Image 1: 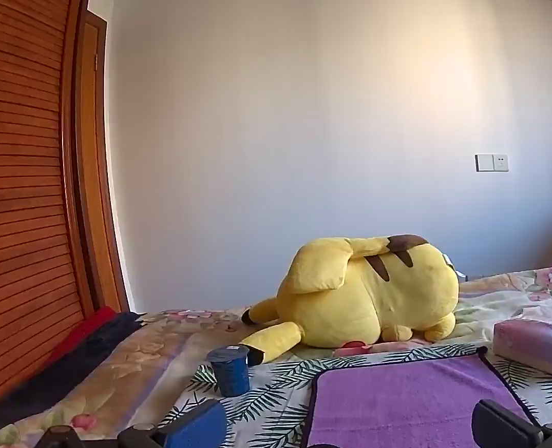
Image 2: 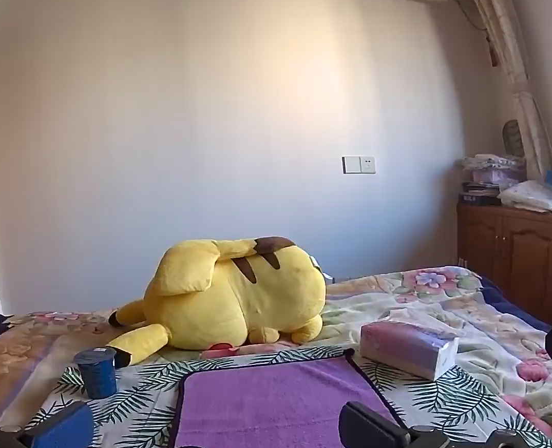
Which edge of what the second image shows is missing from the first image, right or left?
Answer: right
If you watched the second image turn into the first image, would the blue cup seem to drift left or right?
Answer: right
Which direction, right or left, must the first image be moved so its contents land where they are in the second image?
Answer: left
